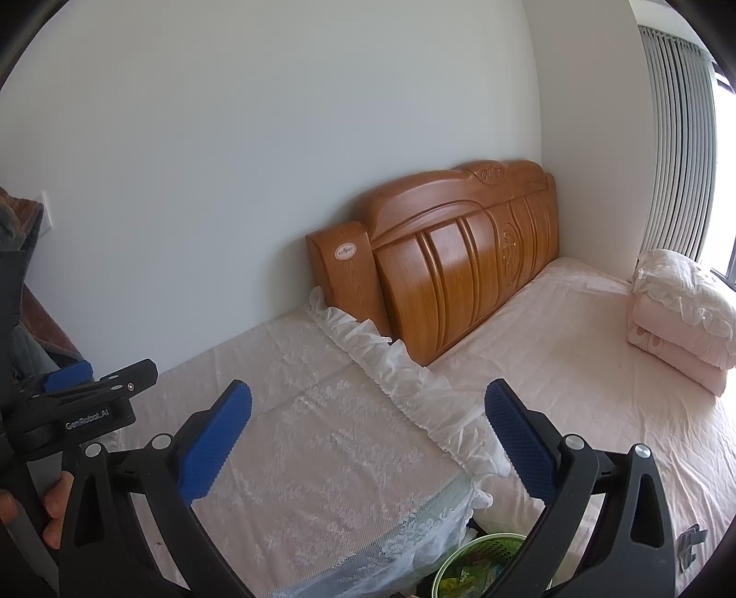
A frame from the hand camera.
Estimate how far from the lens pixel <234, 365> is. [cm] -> Pixel <234, 365> has a depth from the camera of 58.5 cm.
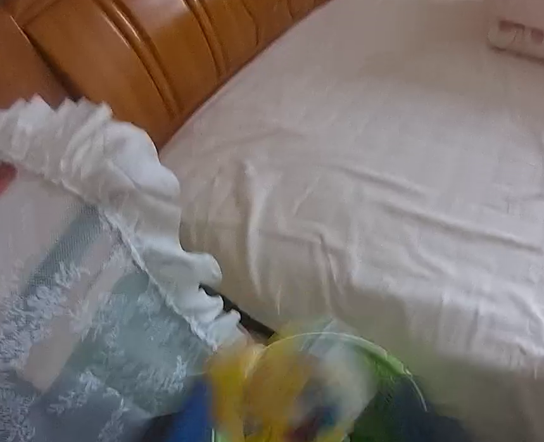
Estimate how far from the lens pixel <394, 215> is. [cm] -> Pixel <394, 215> has a depth from the camera of 60.2 cm.
